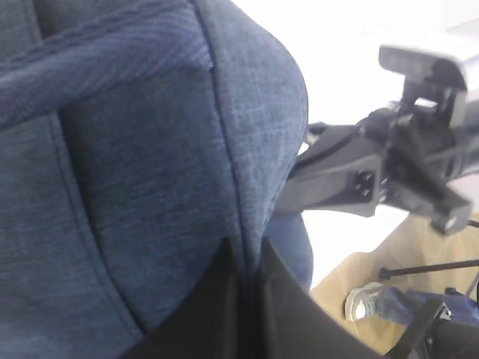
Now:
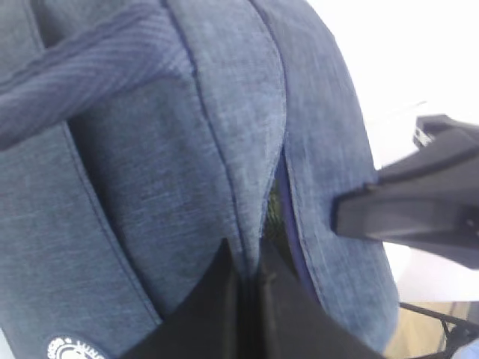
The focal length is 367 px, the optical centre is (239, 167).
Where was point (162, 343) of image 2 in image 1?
on the gripper
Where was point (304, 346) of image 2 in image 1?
on the gripper
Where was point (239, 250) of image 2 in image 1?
moved
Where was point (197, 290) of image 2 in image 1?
on the gripper
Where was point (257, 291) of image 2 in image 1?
on the gripper
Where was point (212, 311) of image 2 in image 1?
on the gripper
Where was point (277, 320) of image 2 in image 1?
on the gripper
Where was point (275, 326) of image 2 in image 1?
on the gripper
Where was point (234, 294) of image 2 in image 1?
on the gripper
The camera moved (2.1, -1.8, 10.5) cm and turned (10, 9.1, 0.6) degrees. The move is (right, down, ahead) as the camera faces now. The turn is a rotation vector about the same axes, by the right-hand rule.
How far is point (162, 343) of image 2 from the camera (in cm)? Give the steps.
Same point in image 1: it moves with the camera, so can't triangulate
Depth ≈ 6.5 cm
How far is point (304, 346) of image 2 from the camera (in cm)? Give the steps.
Same point in image 1: it moves with the camera, so can't triangulate
Depth ≈ 6.4 cm
